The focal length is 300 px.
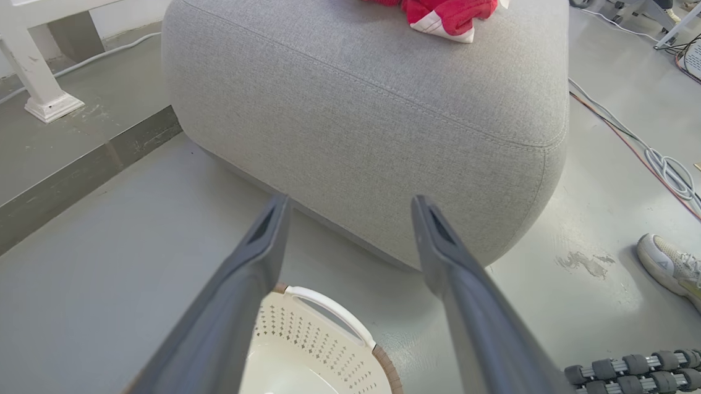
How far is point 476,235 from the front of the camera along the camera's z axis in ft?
1.12

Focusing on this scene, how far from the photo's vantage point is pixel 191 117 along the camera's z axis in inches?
17.08

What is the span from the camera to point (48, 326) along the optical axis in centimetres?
37.7

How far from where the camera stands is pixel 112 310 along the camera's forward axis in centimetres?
40.8

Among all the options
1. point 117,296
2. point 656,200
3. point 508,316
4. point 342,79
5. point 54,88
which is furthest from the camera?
point 656,200

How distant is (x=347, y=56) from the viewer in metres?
0.31

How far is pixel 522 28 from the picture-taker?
397 millimetres

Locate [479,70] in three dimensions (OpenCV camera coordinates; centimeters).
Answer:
(13.4, -13.2, 31.1)

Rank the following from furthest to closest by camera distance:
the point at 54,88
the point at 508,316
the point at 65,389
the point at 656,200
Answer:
the point at 656,200
the point at 54,88
the point at 65,389
the point at 508,316

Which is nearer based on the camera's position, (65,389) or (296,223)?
(65,389)

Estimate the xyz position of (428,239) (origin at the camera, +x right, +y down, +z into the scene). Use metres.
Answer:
(0.023, 0.012, 0.090)

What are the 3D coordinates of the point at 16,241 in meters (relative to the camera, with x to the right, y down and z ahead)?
(-0.514, 0.069, 0.423)

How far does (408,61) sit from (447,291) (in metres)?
0.28

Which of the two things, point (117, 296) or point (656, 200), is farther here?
point (656, 200)

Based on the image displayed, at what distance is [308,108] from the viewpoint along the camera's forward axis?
1.074ft

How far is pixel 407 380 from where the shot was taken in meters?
0.43

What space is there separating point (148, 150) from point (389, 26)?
0.52m

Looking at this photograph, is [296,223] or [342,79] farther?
[296,223]

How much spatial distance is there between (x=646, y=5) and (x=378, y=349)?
3.21 meters

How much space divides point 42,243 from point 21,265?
4.0 centimetres

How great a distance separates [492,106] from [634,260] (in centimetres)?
64.9

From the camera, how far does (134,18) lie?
0.72 metres

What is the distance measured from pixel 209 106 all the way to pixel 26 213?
339 mm
